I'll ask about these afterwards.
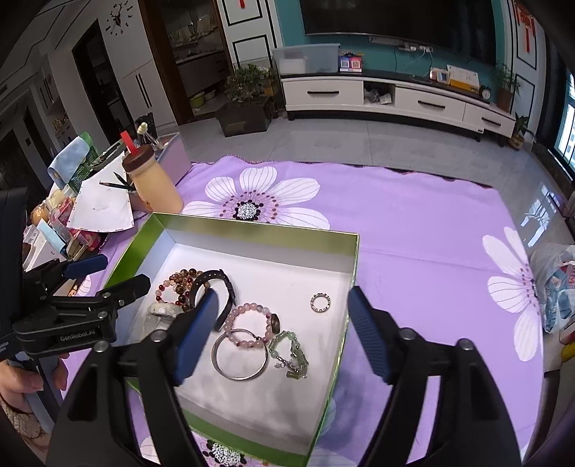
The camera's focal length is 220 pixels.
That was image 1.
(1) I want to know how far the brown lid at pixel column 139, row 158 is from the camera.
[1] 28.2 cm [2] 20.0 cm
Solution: [1]
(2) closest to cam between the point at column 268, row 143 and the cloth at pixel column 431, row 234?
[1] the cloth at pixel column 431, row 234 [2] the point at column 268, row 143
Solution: [1]
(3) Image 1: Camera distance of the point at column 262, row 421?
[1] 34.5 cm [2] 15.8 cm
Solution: [2]
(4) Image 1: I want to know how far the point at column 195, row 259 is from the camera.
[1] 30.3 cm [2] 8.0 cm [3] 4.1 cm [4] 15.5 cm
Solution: [1]
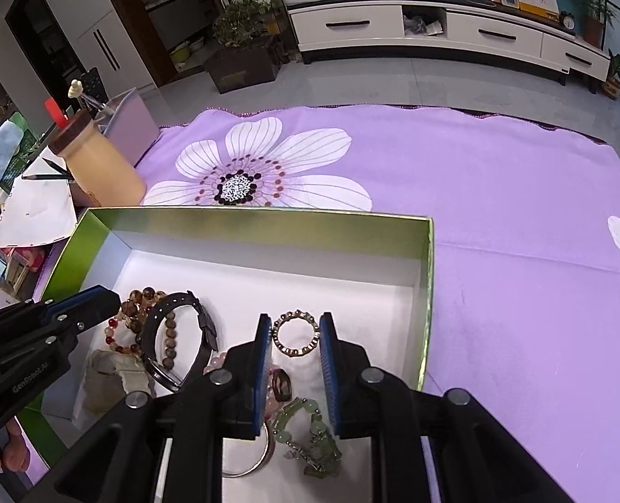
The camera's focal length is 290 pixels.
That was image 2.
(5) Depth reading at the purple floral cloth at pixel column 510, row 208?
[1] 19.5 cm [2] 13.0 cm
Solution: [1]
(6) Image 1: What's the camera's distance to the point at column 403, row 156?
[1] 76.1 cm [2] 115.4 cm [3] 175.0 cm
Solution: [2]
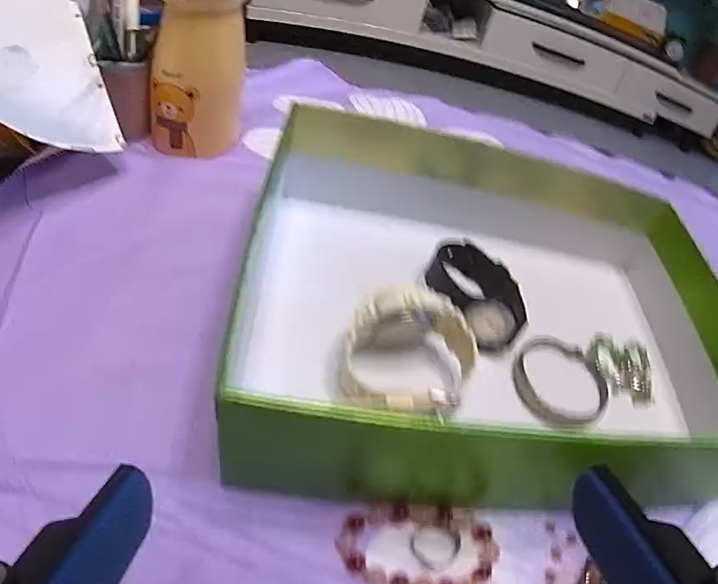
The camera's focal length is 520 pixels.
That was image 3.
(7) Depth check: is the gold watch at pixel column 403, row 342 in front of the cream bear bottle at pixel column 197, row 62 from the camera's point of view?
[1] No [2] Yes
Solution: [2]
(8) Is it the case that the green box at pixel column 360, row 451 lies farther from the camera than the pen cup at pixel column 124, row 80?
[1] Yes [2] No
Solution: [2]
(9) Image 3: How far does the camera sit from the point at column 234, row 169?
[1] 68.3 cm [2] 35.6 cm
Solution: [2]
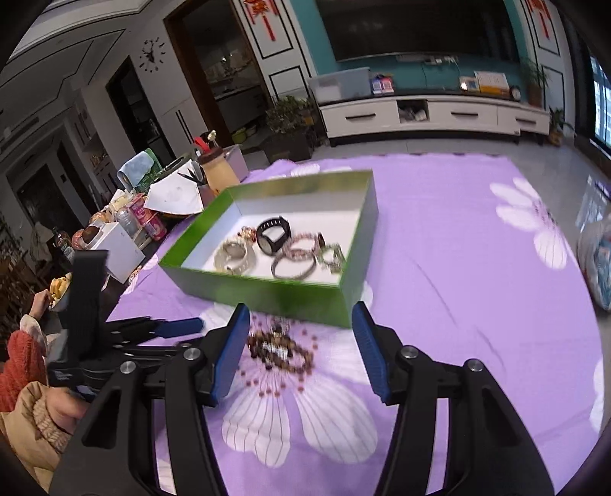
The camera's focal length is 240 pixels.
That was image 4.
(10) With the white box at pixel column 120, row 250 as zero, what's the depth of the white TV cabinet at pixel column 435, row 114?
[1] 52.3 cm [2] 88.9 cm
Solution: [2]
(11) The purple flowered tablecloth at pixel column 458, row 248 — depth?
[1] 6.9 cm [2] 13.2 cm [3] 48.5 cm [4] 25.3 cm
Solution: [4]
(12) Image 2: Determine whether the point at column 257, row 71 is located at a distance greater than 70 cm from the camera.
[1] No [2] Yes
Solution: [2]
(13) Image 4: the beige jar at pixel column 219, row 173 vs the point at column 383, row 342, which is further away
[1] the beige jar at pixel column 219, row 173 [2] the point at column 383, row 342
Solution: [1]
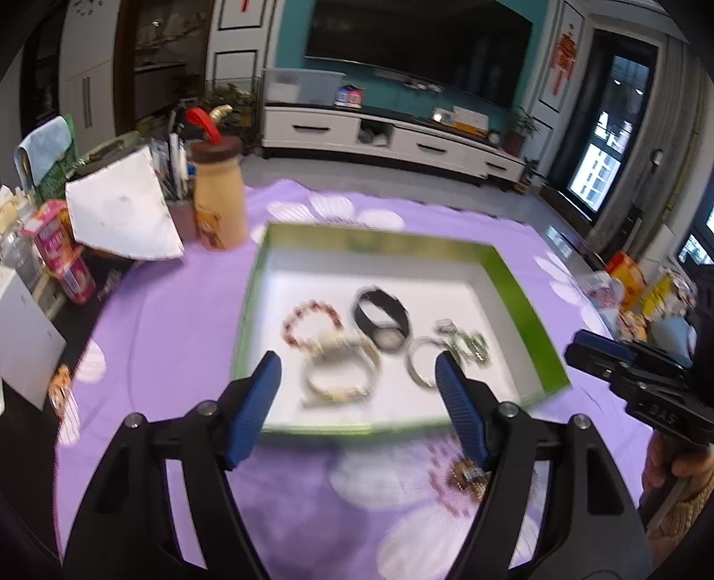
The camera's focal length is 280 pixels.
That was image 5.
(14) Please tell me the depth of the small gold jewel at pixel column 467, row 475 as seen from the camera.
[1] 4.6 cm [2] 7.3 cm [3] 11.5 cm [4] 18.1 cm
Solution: [4]
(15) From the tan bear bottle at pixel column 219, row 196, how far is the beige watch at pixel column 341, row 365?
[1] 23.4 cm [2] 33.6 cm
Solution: [1]
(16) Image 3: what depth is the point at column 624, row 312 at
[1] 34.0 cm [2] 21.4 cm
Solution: [1]
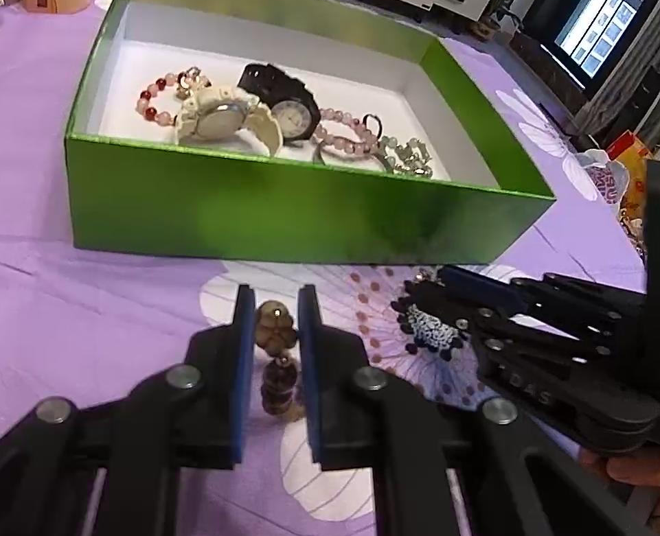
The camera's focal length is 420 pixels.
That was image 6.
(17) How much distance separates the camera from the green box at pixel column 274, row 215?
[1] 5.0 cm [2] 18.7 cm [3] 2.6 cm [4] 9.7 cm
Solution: [2]
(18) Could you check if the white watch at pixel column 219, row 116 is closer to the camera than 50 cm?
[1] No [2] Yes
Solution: [2]
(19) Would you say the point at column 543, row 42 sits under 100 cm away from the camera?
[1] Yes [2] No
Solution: [2]
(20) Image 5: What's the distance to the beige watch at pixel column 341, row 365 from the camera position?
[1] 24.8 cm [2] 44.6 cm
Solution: [1]
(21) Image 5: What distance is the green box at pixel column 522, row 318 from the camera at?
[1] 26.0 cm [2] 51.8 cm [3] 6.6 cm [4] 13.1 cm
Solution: [1]
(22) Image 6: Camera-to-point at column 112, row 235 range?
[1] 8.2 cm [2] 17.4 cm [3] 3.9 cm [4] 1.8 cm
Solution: [2]
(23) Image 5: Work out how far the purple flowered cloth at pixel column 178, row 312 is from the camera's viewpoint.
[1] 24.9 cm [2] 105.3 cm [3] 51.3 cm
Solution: [1]
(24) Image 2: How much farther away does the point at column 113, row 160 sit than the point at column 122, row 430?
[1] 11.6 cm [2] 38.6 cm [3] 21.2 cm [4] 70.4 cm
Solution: [3]
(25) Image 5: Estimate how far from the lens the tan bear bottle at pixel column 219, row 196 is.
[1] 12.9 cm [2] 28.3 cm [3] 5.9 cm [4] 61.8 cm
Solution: [2]
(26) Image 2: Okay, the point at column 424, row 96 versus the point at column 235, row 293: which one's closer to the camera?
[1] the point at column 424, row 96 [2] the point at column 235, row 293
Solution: [2]
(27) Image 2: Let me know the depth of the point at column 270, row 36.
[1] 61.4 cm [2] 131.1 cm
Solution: [2]
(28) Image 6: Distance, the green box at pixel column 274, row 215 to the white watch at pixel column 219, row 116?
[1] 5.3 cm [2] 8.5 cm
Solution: [2]
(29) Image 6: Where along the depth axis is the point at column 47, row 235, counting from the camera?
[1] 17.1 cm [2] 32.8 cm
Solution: [1]
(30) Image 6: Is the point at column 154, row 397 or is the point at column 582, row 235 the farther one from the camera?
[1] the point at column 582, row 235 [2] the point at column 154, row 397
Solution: [1]
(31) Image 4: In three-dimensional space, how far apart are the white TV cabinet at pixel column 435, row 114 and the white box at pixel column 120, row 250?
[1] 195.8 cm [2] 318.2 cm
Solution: [1]
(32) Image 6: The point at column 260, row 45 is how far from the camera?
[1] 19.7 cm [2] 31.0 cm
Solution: [2]
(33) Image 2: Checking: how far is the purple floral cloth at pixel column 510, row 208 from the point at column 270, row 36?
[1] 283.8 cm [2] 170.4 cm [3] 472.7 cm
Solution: [2]
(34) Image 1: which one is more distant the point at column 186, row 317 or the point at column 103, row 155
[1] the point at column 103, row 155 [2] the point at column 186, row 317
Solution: [1]
